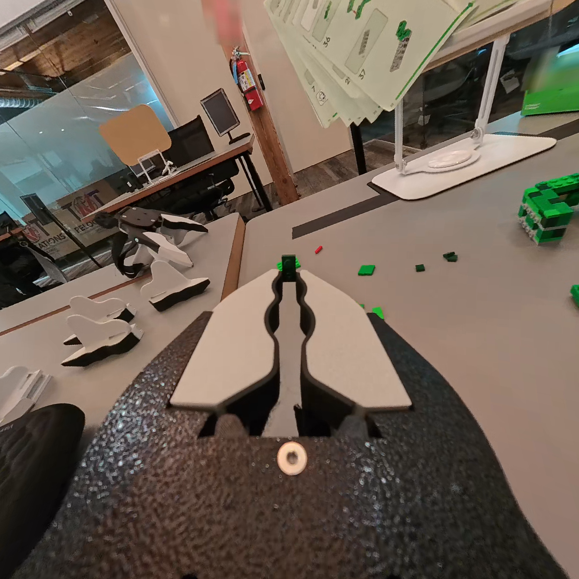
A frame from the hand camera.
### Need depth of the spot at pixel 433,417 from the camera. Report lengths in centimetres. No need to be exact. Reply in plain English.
The spot at pixel 433,417 lies at roughly 6 centimetres from the camera.

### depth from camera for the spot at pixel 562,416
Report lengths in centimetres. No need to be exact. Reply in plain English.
The spot at pixel 562,416 sits 13 centimetres from the camera.

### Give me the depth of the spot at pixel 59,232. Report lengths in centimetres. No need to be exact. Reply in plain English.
The spot at pixel 59,232 lies at roughly 387 centimetres from the camera.

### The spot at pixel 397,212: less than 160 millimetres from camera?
no

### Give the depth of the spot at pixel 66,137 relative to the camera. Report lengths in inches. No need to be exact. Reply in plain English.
The spot at pixel 66,137 lies at roughly 125 inches from the camera.

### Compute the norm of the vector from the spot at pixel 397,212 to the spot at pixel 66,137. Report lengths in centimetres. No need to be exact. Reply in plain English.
The estimated distance from the spot at pixel 66,137 to the spot at pixel 397,212 is 456 centimetres.

